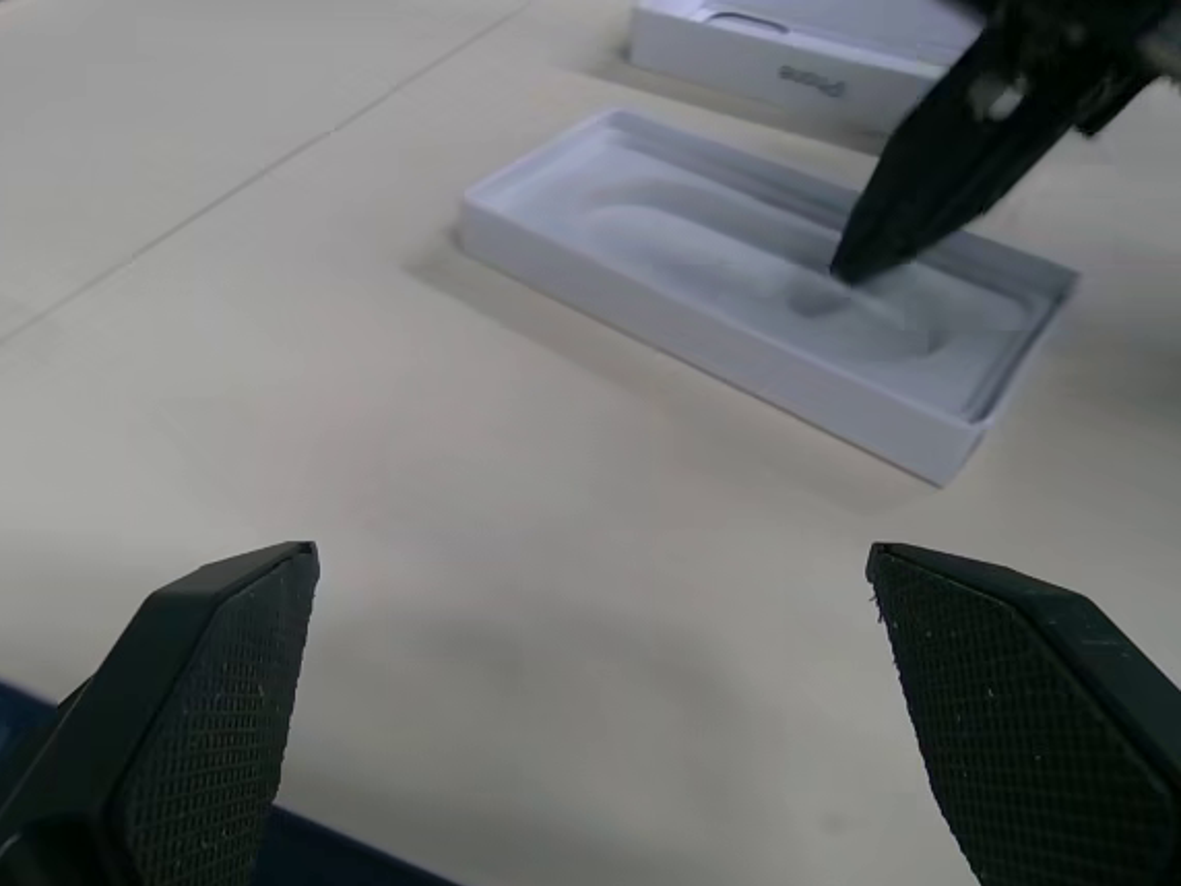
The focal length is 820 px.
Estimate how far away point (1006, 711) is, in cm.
7.5
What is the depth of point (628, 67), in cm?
37.2
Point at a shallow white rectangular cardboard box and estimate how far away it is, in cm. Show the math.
Pixel: (674, 236)
Opposite edges: (538, 151), (1015, 383)
Apparent size = √((1015 - 538)² + (383 - 151)²) = 530 px
Real size ≈ 16.9 cm
Depth = focal length × real size / apparent size = 820 × 16.9 / 530 = 26.1 cm
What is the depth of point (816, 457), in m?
0.208
